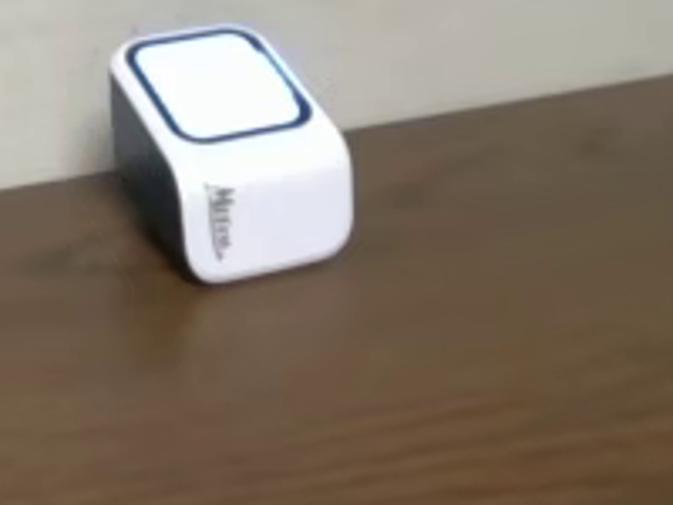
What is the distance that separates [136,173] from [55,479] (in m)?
0.204

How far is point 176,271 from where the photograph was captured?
0.532 meters

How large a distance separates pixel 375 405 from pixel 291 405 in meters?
0.033

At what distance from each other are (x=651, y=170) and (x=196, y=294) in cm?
28.7

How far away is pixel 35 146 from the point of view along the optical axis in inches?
24.00

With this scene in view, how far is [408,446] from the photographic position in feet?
1.363

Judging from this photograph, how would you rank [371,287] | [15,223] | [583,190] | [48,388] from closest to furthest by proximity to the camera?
1. [48,388]
2. [371,287]
3. [15,223]
4. [583,190]

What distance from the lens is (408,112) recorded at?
727 mm

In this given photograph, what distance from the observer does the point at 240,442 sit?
41.0cm

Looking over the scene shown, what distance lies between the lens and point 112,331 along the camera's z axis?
47.8 cm

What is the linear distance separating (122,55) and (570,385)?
0.855ft

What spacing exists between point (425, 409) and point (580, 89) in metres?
0.406

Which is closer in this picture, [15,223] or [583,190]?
[15,223]

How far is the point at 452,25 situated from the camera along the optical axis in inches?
28.29

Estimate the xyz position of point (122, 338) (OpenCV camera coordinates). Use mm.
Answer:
(-94, 37, 473)

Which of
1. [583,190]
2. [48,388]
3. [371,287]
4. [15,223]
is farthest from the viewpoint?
[583,190]

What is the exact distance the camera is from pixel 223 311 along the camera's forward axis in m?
0.500

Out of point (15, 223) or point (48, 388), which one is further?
point (15, 223)

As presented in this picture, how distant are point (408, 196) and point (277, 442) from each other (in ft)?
0.788

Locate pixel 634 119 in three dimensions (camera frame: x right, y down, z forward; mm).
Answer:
(175, -79, 740)

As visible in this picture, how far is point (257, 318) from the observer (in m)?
0.495

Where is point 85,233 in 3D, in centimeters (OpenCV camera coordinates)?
(-13.1, -1.0, 56.6)
